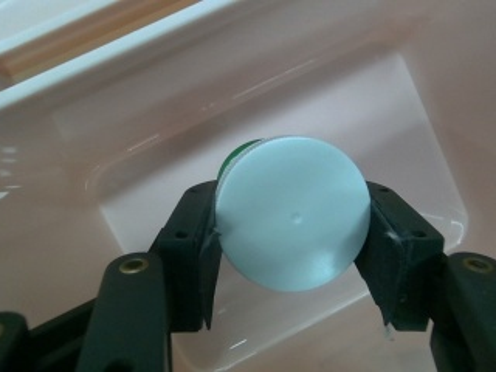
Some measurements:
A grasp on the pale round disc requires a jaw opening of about 0.040 metres.
